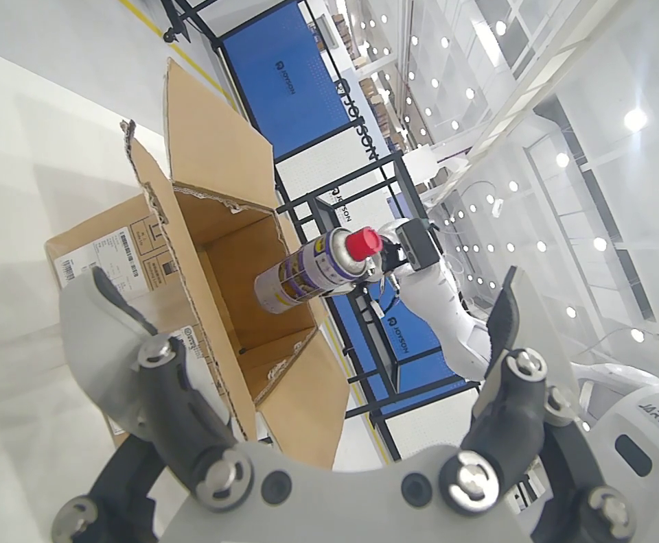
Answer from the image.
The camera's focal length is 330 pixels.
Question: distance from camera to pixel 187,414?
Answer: 7.5 centimeters

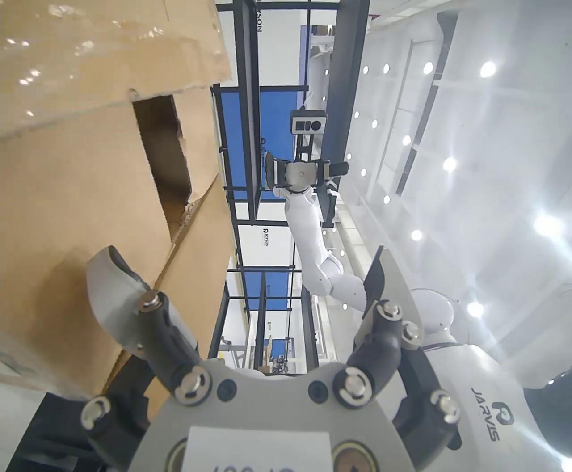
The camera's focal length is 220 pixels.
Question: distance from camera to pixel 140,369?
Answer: 8.2 centimeters

